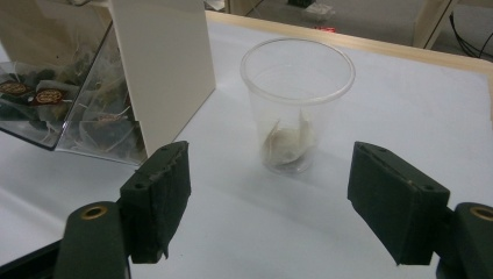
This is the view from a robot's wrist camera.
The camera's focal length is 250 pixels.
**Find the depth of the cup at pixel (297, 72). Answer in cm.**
19.1 centimetres

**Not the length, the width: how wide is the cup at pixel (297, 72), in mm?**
59 millimetres

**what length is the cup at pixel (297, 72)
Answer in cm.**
8.6 centimetres

